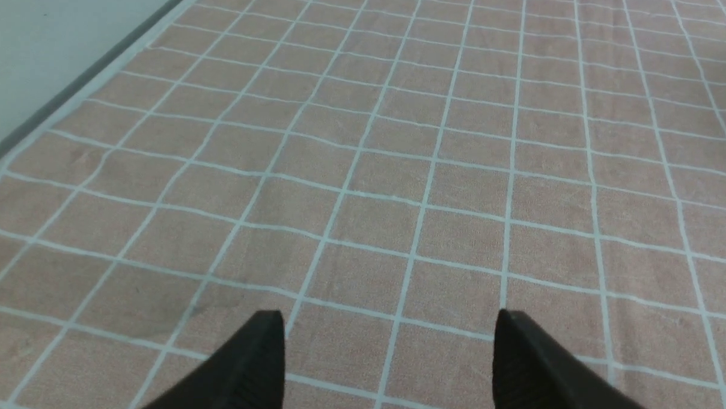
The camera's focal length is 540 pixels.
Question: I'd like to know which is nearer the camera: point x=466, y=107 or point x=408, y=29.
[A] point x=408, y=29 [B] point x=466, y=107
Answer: [B]

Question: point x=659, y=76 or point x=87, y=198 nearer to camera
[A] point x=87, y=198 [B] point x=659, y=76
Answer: [A]

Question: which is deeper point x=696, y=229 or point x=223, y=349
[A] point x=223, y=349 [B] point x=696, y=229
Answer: [B]

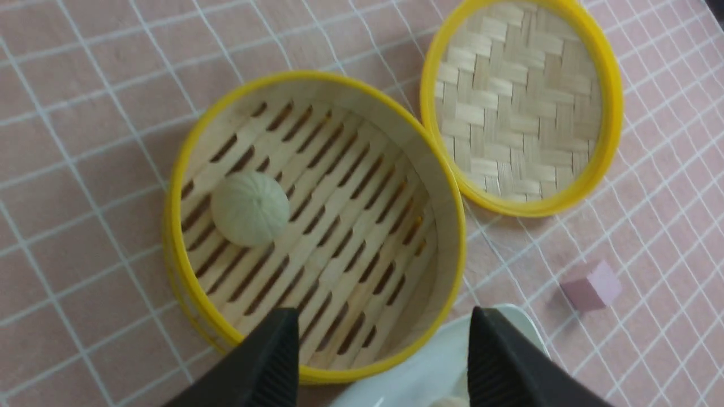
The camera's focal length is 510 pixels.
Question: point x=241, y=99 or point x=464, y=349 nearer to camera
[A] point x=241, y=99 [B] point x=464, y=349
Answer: [A]

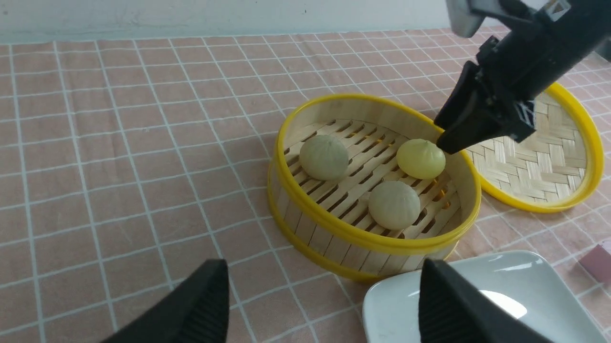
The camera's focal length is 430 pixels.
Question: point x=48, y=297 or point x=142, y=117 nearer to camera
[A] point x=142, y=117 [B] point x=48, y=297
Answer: [B]

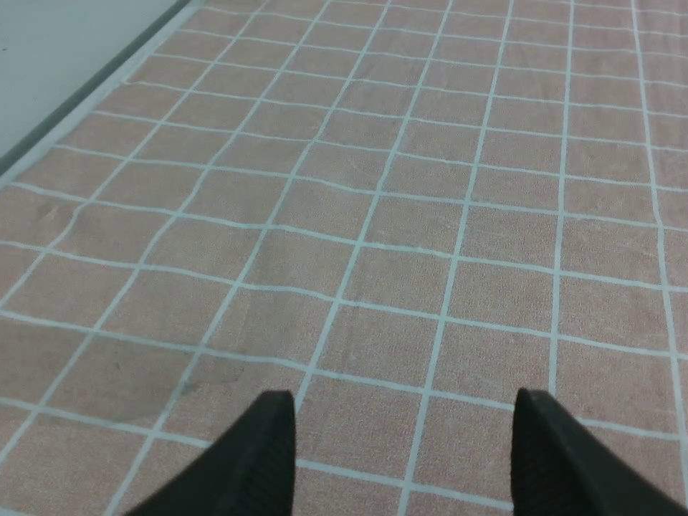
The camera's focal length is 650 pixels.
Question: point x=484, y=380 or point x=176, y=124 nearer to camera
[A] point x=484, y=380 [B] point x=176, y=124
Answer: [A]

